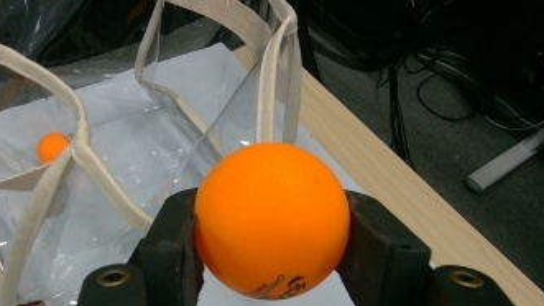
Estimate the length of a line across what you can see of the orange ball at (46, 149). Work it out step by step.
Real size ≈ 3.1 cm
Opposite edges: (38, 158), (61, 135)
Size in pixels = √((61 − 38)² + (158 − 135)²) = 33 px
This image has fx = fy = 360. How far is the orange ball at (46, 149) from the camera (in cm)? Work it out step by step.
Depth = focal length × real size ÷ size in pixels = 360 × 3.1 ÷ 33 = 33.8 cm
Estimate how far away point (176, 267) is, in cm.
7.0
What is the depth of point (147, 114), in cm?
42.5
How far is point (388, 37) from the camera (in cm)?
148.9
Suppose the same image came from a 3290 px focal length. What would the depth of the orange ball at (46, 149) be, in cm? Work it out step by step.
Depth = focal length × real size ÷ size in pixels = 3290 × 3.1 ÷ 33 = 309.1 cm
